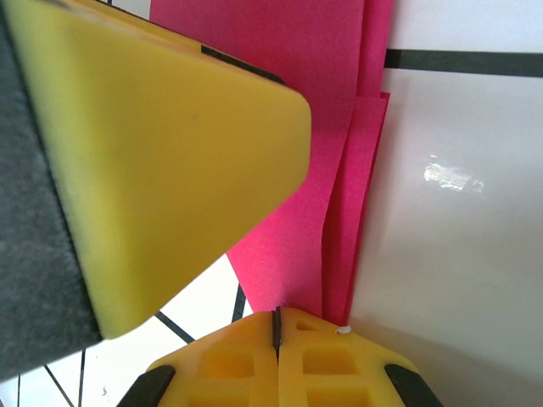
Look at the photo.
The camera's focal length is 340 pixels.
Compute the lateral displacement of the pink paper seen at x=304, y=41 from the center of the fingertips. I need it in m.
0.006 to the right

Estimate depth: the pink paper seen at x=304, y=41. I need it in m. Number only.
0.077

